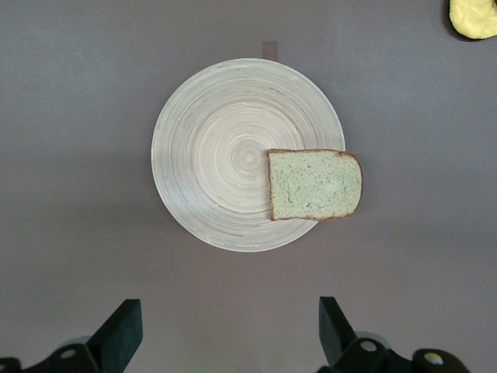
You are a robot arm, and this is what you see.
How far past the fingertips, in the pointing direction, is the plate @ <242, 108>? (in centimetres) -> ~31.9 cm
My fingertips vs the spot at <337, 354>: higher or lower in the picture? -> higher
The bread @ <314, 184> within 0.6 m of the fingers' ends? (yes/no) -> yes
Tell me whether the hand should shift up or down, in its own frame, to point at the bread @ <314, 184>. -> up
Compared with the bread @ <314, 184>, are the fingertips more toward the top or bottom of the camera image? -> bottom
